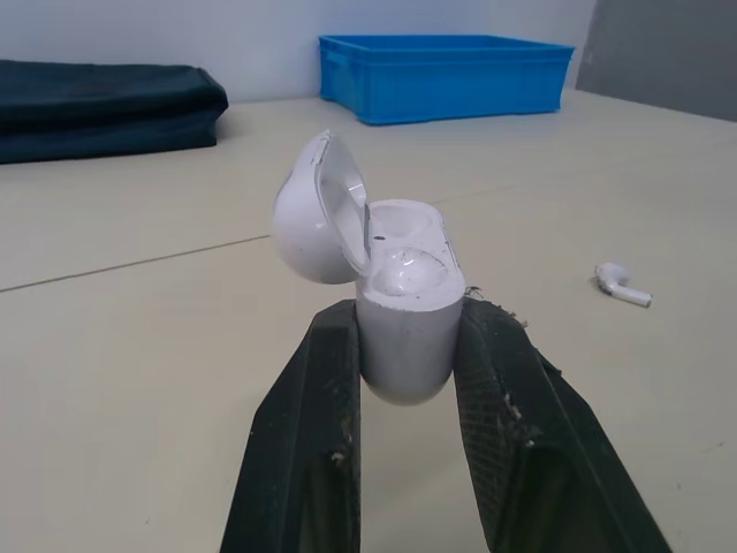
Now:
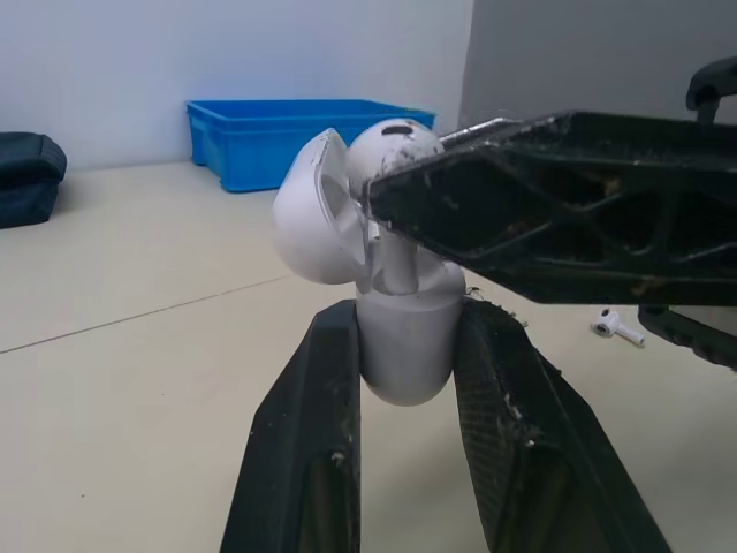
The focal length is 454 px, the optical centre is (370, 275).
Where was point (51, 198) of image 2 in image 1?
[216, 125]
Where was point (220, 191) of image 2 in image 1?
[356, 124]
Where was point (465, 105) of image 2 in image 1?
[593, 41]
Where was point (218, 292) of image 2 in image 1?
hidden
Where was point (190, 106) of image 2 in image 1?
[324, 40]
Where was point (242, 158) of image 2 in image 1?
[381, 90]
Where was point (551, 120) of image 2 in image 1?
moved
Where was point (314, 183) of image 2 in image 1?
moved
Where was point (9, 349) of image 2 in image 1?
[225, 245]
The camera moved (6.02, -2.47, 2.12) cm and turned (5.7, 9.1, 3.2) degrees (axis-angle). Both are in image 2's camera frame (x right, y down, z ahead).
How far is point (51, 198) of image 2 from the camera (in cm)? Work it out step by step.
Same point in image 1: (216, 125)
Lens distortion: small
With the camera's turn undone = (216, 125) rotated by (-5.7, -9.1, -3.2) degrees = (128, 176)
Parallax in x = 128 - 51 = 77 px
Pixels from centre = 128 - 370 = -242 px
Depth = (focal length * move right - pixels from centre * move ahead) / parallax = (454 * 6.02 - (-242) * 2.12) / 77 = (2733.08 - (-513.04)) / 77 = 3246.12 / 77 = 42.2 cm
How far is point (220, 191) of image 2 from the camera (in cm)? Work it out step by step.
Same point in image 1: (356, 124)
Lens distortion: small
With the camera's turn undone = (356, 124) rotated by (-5.7, -9.1, -3.2) degrees = (277, 173)
Parallax in x = 277 - 220 = 57 px
Pixels from centre = 277 - 370 = -93 px
Depth = (focal length * move right - pixels from centre * move ahead) / parallax = (454 * 6.02 - (-93) * 2.12) / 57 = (2733.08 - (-197.16)) / 57 = 2930.24 / 57 = 51.4 cm
